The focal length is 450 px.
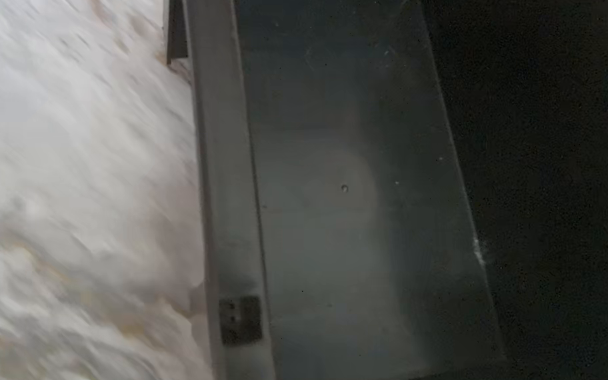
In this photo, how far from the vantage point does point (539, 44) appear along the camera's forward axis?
0.481 feet

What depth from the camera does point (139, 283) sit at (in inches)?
5.62

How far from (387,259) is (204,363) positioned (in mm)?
73

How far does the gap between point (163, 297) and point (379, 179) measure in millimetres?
88

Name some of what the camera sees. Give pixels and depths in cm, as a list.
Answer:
- black bin [210,105]: 8.3 cm

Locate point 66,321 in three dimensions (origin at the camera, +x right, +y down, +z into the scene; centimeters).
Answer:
(-7.4, 3.8, 13.3)

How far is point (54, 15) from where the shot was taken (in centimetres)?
14.9

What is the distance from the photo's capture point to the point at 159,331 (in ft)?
0.466

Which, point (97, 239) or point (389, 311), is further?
point (389, 311)

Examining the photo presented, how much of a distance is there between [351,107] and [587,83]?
7.4cm

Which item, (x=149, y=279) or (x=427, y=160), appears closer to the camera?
(x=149, y=279)

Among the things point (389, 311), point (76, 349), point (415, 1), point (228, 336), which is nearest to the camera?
point (228, 336)

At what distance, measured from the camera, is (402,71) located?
185mm

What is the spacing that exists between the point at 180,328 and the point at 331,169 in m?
0.075

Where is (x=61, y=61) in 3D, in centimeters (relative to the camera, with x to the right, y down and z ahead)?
(-8.6, -4.2, 14.7)

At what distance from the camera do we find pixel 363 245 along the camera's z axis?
0.551 feet

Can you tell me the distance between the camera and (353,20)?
18.4cm

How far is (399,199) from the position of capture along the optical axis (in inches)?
6.90
